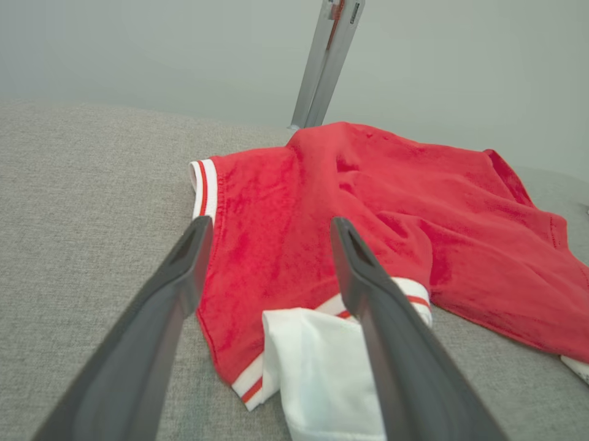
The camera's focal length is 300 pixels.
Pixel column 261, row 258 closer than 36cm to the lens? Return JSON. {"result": true}
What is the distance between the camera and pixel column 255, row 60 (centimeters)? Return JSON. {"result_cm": 58.9}
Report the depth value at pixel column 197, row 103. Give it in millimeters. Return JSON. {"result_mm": 629}
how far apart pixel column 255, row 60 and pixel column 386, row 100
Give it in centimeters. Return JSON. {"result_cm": 31.3}
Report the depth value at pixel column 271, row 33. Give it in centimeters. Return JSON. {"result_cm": 56.1}
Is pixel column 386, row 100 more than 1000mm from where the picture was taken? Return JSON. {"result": false}
